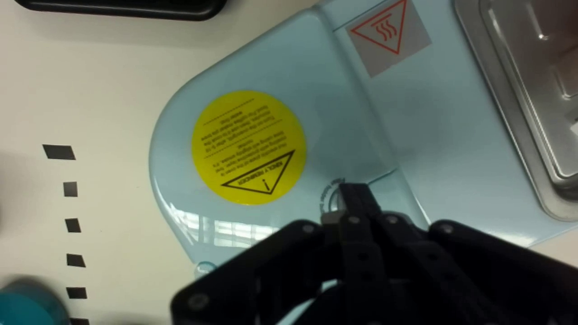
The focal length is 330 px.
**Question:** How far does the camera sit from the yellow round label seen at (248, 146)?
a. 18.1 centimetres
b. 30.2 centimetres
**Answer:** a.

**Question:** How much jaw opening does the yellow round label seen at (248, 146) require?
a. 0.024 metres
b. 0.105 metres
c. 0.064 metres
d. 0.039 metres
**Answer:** c.

